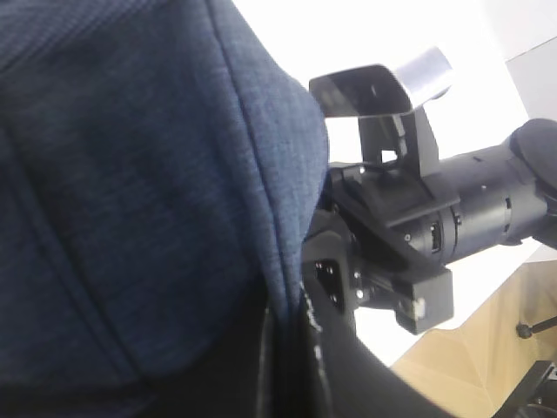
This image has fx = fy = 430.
Looking at this photo, what's the depth of the surface at (486,377) in mm?
Answer: 1633 millimeters
Report the depth value at the surface at (463,266). I need it in mm.
Answer: 595 millimeters
I'm wondering how far the surface at (486,377) is from the surface at (354,24). I need it in mm.
Answer: 1557 millimeters
